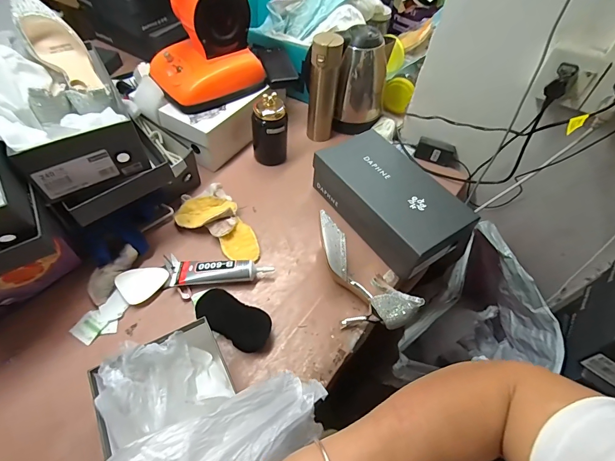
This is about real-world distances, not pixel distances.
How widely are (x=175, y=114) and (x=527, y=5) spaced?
0.66 meters

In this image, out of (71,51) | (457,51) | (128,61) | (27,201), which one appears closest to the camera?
(27,201)

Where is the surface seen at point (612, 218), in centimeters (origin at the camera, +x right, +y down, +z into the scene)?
(63.8, -2.6, 73.0)

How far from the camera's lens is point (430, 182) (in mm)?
668

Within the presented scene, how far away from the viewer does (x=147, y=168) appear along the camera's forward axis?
1.857 ft

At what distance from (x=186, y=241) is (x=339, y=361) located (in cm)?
35.9

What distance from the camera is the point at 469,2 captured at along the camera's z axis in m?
0.63

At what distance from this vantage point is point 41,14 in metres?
0.55

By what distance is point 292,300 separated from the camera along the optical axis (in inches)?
24.23

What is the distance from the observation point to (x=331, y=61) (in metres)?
0.72

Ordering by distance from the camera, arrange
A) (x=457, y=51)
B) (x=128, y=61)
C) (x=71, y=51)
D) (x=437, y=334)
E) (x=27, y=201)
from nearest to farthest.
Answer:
(x=27, y=201) → (x=71, y=51) → (x=457, y=51) → (x=437, y=334) → (x=128, y=61)

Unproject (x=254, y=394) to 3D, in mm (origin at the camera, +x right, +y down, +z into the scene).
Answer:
(-64, 198, 419)

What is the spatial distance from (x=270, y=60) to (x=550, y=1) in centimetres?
55.8

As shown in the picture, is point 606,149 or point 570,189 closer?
point 606,149

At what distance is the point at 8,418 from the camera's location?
52.4 centimetres

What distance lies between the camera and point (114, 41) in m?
1.07

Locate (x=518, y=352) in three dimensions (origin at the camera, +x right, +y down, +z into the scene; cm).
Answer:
(46.1, 26.8, 76.4)

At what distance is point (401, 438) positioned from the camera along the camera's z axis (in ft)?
0.90

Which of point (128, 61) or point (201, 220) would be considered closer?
point (201, 220)

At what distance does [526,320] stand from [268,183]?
634 millimetres

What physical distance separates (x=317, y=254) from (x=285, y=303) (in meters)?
0.11

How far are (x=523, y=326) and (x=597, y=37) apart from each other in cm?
54.9

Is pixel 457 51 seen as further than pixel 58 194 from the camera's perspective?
Yes
